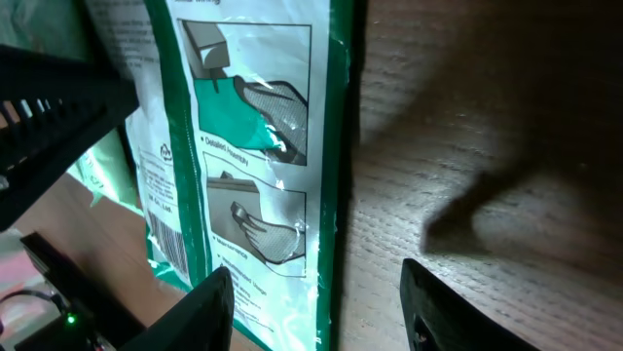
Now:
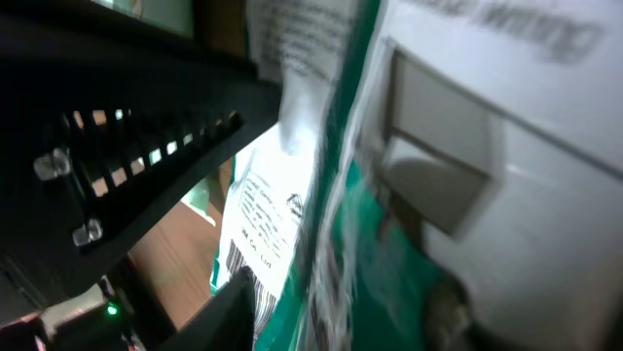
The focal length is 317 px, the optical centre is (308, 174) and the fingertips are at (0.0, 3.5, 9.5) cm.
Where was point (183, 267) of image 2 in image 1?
[131, 261]
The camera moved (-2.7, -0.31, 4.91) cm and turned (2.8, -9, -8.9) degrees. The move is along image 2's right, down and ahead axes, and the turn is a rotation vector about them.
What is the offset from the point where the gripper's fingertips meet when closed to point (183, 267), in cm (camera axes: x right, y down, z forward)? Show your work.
Match in image 1: (131, 261)
Lens distortion: small
Without the rotation = (131, 261) rotated by (-2.8, 9, 8.9) degrees = (178, 248)
Disparity in y = 248 - 267 = -19 px
Pixels from centre = 248 - 174 = 74 px
Depth = (focal length · move down - pixels from centre · move ahead) / disparity = (317 · (-0.31) - 74 · 4.91) / (-19) = (-98.27 - 363.34) / (-19) = -461.61 / (-19) = 24.3 cm
Right of the camera = (x - centre x) · depth / focal length = (183 - 308) · 24.3 / 317 = -9.6 cm
Down from the camera = (y - centre y) · depth / focal length = (267 - 174) · 24.3 / 317 = 7.1 cm
Offset = (right, down, depth) - fingertips = (-9.6, 7.1, 24.3) - (0.0, 3.5, 9.5) = (-9.6, 3.6, 14.8) cm
Between the fingers? no
